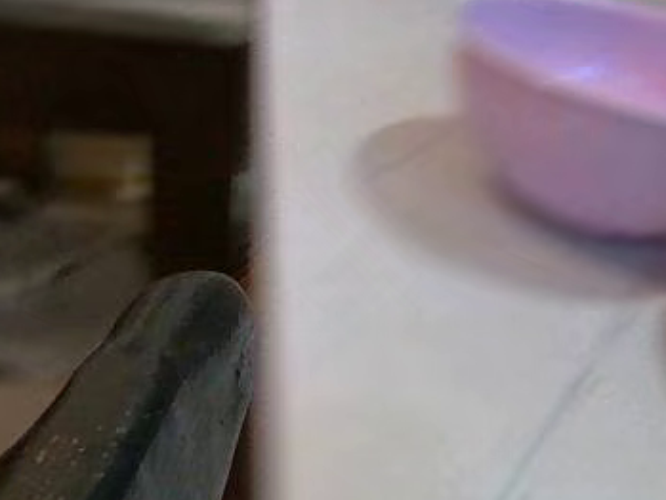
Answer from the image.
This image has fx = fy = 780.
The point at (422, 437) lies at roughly 19.6 cm from the camera.
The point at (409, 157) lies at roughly 32.8 cm from the camera.
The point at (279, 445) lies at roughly 19.3 cm from the camera.
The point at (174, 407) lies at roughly 7.2 cm from the camera.
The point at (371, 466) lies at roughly 18.7 cm from the camera.
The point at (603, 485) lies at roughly 18.8 cm from the camera.
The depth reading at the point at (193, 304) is 9.0 cm.
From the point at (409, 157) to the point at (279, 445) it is 16.7 cm.
